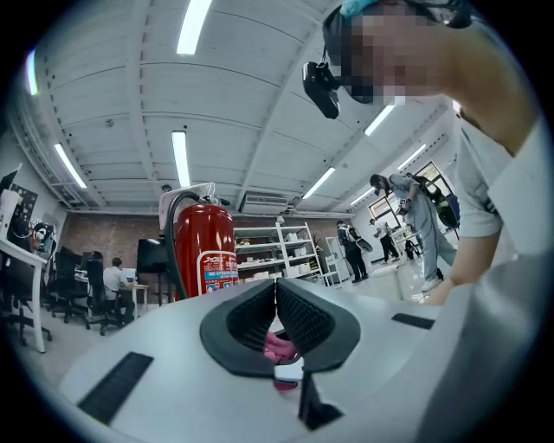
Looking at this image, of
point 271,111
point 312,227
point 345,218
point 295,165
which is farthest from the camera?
point 345,218

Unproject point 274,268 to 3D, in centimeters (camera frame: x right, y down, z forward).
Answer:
(-4.4, 135.7, 348.0)

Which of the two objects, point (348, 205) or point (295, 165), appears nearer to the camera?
point (295, 165)

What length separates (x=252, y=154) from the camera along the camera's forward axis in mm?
2583

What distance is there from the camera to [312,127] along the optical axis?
224.9 cm

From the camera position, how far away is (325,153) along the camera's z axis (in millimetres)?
2924

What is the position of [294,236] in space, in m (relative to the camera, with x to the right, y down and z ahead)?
(0.552, 0.508, 3.876)

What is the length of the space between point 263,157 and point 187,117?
5.554 feet

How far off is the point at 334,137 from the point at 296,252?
10.637 ft

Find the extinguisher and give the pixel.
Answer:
[206, 259]

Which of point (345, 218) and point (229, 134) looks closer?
point (229, 134)

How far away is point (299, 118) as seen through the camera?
203.2 cm

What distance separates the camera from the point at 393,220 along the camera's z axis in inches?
193.65

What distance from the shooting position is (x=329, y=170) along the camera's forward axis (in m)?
2.956

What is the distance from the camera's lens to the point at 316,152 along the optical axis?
286.8 centimetres

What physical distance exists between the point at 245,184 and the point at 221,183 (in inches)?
25.66

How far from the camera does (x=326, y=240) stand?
14.154 ft

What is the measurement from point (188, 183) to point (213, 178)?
0.711 metres
